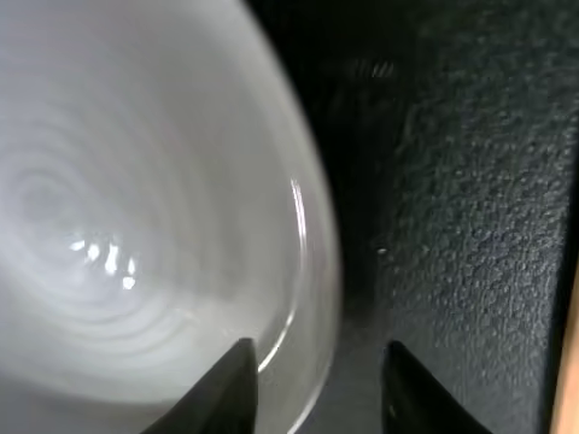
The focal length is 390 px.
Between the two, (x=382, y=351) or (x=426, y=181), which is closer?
(x=426, y=181)

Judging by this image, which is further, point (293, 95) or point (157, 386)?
point (157, 386)

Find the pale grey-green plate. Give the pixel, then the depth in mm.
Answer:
(75, 218), 121 mm

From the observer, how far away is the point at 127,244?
118 mm

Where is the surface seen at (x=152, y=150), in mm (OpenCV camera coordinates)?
(-36, -18, 104)

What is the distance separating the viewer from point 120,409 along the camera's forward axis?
14.7 cm

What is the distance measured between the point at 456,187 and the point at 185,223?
71 mm

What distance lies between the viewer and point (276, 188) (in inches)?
3.78

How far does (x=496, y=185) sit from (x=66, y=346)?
148 millimetres

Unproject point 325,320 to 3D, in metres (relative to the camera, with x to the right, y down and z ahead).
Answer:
(0.010, 0.028, 0.107)

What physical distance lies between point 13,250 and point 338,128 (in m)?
0.115

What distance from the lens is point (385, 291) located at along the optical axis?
0.345 feet

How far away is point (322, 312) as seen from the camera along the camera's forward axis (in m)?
0.106

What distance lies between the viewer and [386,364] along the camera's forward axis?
0.275 ft

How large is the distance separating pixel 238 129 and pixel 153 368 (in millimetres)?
91

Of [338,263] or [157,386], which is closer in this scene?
[338,263]

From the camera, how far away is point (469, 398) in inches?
4.32

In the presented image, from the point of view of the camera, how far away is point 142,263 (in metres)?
0.119
